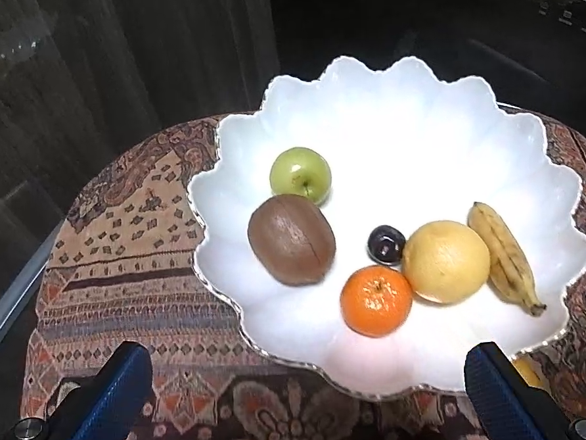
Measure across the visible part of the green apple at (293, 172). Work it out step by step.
Physical size ≈ 4.6 cm
Endpoints: (271, 167), (330, 180)
Size in pixels = √((330 − 271)² + (180 − 167)²) = 60 px
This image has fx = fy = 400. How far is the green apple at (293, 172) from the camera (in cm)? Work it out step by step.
Distance from the camera = focal length × physical size / size in pixels = 400 × 4.6 / 60 = 30.7 cm
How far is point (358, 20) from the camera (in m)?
0.47
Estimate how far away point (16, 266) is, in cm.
36.7
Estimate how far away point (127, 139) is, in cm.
45.5
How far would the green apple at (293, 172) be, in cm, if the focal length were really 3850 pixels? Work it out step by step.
Distance from the camera = focal length × physical size / size in pixels = 3850 × 4.6 / 60 = 295.2 cm
